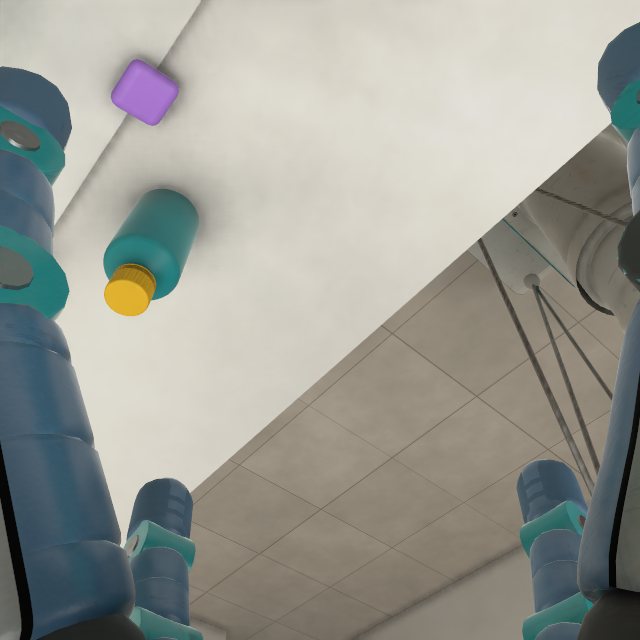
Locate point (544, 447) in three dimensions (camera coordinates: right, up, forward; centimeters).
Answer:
(65.0, -36.9, 163.8)

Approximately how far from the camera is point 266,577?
6.627ft

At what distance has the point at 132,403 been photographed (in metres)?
0.528

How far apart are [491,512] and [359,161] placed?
1.673 metres

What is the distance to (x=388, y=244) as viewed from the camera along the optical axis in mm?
434

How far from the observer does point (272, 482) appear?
172.3 centimetres

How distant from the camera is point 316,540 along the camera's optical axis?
1894mm

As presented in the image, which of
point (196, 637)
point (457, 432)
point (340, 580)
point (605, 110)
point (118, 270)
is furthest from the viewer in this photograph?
point (340, 580)

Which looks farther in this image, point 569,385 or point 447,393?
point 447,393

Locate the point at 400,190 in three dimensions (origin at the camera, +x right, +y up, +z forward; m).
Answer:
(0.058, 0.094, 0.409)

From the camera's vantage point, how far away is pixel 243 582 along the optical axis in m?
2.038

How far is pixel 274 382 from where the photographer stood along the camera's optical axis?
0.514 meters

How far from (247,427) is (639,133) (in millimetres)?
502

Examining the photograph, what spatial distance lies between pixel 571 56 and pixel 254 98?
8.02 inches

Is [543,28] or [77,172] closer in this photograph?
[543,28]

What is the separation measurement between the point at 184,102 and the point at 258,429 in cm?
30.6

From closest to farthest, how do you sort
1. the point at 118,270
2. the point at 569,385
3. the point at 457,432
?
1. the point at 118,270
2. the point at 569,385
3. the point at 457,432

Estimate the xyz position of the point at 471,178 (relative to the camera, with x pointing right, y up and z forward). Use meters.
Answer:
(0.108, 0.101, 0.404)

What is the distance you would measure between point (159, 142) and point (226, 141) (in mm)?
46

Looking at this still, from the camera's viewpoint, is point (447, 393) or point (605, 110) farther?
point (447, 393)

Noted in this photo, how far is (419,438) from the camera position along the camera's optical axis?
5.298ft

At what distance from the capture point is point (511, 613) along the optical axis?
1.803 metres

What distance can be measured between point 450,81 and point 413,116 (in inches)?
1.22
